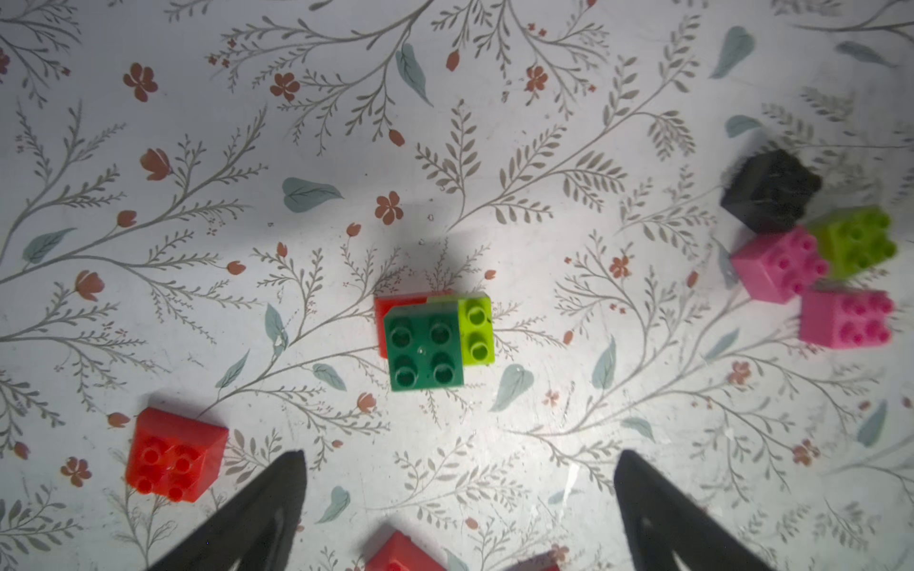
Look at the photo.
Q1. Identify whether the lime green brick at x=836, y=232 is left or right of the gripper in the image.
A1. right

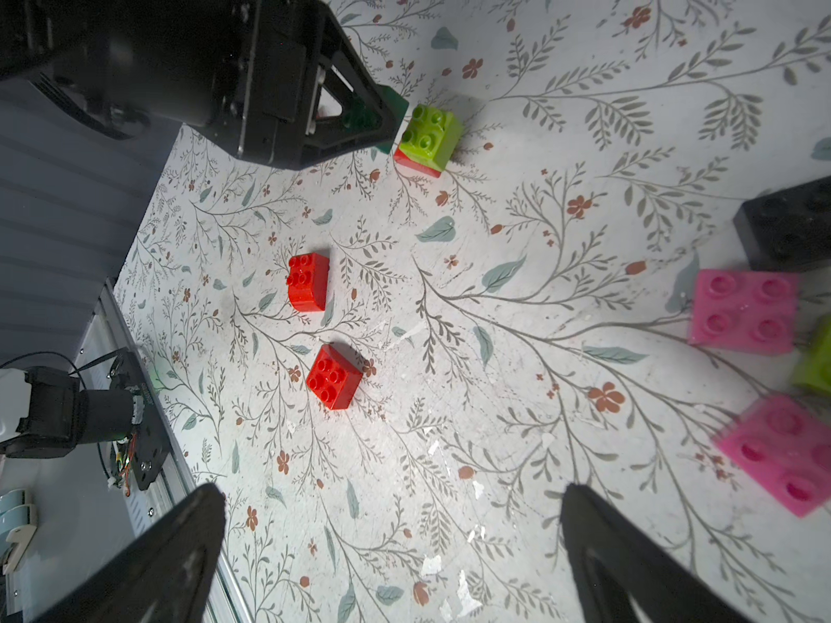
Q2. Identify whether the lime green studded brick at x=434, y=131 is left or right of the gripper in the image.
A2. right

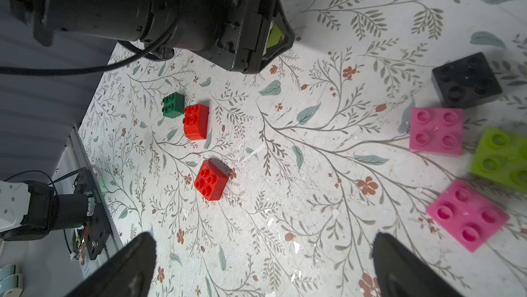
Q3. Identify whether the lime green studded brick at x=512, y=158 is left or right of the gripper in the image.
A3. right

